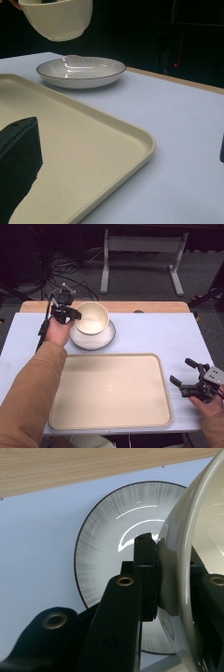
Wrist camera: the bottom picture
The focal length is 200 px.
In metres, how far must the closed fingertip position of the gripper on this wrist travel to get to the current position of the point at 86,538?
0.118

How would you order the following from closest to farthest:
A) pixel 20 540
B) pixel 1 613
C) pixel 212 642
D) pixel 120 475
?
pixel 212 642 → pixel 1 613 → pixel 20 540 → pixel 120 475

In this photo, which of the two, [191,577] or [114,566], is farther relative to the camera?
[114,566]

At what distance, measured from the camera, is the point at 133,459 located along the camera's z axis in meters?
0.297

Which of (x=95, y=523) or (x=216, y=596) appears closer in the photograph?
(x=216, y=596)

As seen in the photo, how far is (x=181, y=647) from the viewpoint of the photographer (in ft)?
0.260

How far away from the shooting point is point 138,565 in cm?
8.3

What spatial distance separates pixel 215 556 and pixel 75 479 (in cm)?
22.0

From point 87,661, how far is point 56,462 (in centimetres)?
29.4

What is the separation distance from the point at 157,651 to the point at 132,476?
0.697ft

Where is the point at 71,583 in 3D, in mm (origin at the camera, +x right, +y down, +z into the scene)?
(-42, 25, 224)

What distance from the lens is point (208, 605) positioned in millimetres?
62

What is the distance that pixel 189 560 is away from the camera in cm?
7.0

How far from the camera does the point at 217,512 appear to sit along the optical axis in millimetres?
118

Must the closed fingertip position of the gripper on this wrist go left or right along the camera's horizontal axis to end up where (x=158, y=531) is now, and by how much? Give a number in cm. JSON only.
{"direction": "right", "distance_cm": 3.3}

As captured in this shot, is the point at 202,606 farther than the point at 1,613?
No

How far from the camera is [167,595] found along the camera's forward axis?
0.265ft

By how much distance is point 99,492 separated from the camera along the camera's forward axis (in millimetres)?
257

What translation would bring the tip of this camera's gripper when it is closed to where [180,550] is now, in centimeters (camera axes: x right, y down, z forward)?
(0.2, 0.1, -3.4)

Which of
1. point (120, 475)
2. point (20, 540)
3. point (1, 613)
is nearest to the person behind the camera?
point (1, 613)

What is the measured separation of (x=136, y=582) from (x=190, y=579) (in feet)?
0.074

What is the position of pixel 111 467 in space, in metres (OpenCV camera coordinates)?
(0.000, -0.132, 0.291)

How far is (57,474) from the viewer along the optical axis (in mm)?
283

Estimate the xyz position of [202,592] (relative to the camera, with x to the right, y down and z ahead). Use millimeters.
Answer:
(32, 11, 67)

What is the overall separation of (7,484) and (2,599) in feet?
0.477

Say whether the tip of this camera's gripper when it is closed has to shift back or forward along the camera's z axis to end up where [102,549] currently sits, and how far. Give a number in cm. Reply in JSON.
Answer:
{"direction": "forward", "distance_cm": 11.8}
